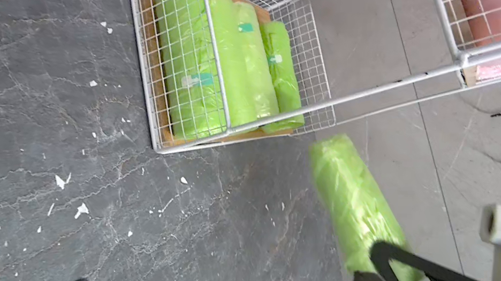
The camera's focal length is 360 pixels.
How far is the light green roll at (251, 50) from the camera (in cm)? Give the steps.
Real size ~ 12.8 cm
Opposite edges: (240, 2), (267, 115)
Apparent size = sqrt((267 - 240)**2 + (115 - 2)**2) = 116 px
Depth = focal length * real size / apparent size = 360 * 12.8 / 116 = 39.7 cm
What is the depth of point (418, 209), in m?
0.625
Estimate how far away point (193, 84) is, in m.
0.308
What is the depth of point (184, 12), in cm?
31.8
